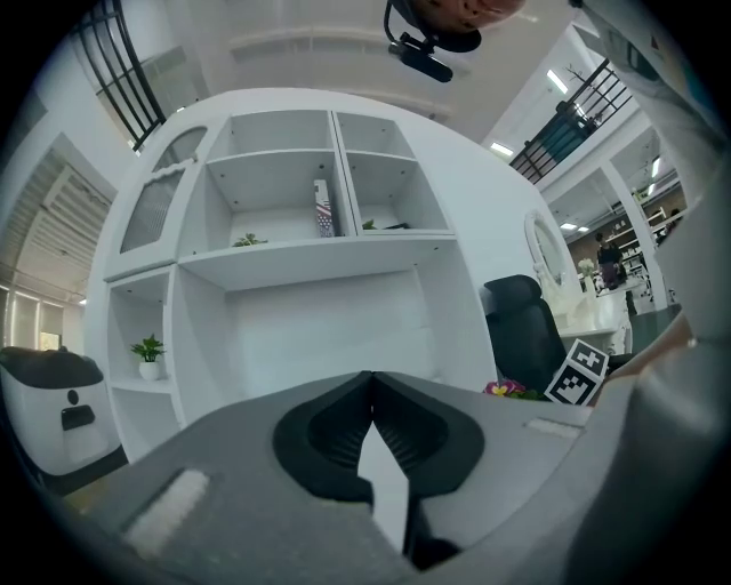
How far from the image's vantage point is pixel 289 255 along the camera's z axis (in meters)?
0.360

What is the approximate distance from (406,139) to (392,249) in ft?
1.604

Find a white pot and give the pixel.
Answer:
(151, 370)

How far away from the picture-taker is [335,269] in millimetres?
500

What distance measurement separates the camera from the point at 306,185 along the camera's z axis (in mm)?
528

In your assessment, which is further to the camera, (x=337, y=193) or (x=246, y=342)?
(x=246, y=342)

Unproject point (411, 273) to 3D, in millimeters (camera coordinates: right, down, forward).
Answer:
(179, -63, 672)

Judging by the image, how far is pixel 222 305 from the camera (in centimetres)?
43.6

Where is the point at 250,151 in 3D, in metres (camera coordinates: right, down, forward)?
(-0.506, -0.604, 0.548)

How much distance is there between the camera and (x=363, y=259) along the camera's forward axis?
47.6 cm

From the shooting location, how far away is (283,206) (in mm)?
592

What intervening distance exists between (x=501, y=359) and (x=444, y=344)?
29.2 centimetres

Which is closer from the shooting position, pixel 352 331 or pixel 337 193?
pixel 337 193

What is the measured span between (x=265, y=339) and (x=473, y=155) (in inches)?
73.45

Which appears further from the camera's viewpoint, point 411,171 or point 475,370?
point 411,171

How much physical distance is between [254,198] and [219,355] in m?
0.528

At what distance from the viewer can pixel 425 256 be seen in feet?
1.782

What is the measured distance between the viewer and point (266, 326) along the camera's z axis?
515 mm
